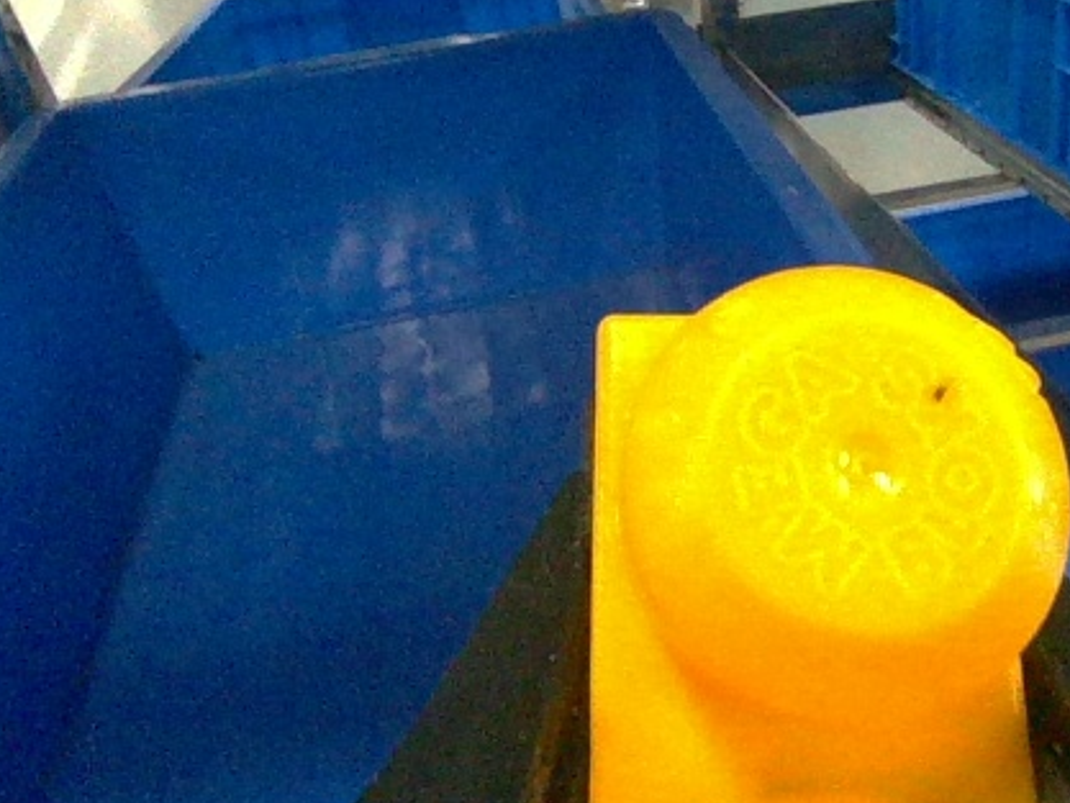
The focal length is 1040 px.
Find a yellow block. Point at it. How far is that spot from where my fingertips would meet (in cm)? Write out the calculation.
Where the fingertips would meet: pixel (756, 514), depth ≈ 10.0 cm
Yellow block: pixel (837, 516), depth ≈ 6.4 cm
Forward = object depth - fingertip depth = 6.4 - 10.0 = -3.6 cm
Right of the fingertips ≈ 0.2 cm
Down from the fingertips ≈ -0.8 cm
Total distance = √(forward² + right² + down²) = √((-3.6)² + 0.2² + (-0.8)²) = 3.7 cm
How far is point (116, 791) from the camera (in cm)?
39.9
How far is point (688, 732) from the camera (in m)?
0.069
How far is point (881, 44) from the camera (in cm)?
108.0
